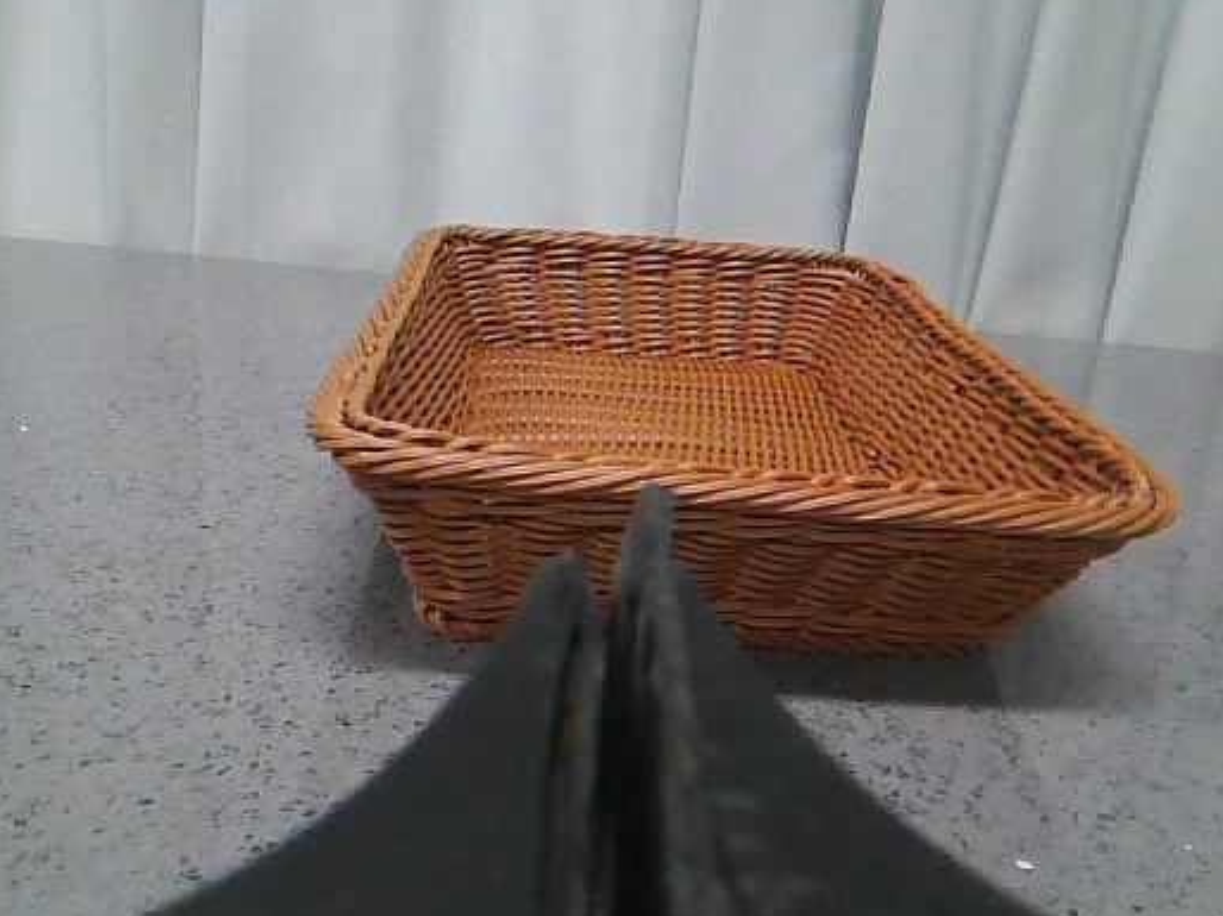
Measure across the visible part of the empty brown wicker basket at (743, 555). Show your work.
Physical span ≈ 24.2 cm
Opposite edges: (310, 427), (1139, 456)
Span in pixels = √((1139 - 310)² + (456 - 427)²) = 830 px
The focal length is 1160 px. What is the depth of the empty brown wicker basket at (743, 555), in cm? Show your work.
Distance = focal length × physical span / span in pixels = 1160 × 24.2 / 830 = 33.8 cm
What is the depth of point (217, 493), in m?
0.42
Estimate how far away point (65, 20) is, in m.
0.73
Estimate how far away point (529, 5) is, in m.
0.73
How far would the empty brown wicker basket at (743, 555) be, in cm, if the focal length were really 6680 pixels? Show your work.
Distance = focal length × physical span / span in pixels = 6680 × 24.2 / 830 = 194.8 cm
